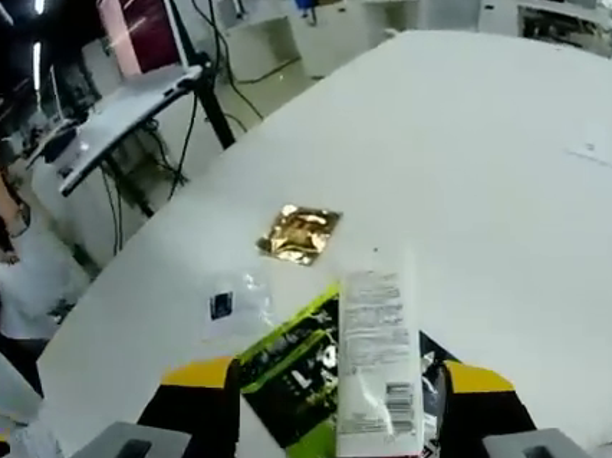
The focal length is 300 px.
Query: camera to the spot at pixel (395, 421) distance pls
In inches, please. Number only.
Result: 4.9
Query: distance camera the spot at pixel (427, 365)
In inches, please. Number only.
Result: 6.4
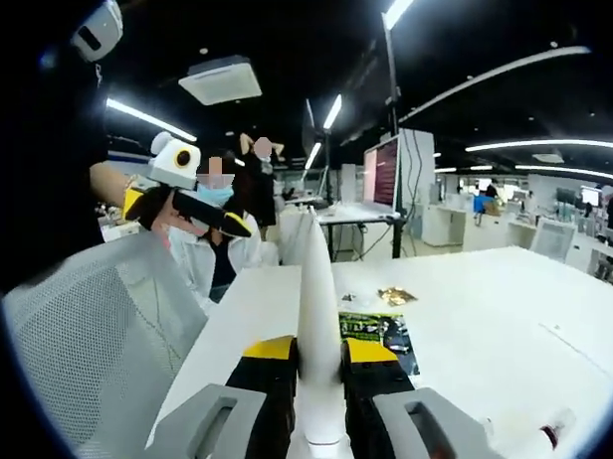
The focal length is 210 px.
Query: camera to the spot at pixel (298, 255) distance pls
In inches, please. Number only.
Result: 73.7
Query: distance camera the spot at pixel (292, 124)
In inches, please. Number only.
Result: 176.2
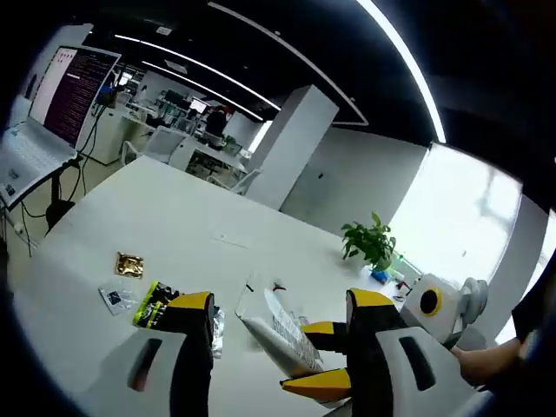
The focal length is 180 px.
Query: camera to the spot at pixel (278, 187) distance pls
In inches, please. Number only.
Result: 128.5
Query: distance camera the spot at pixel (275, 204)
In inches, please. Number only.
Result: 133.2
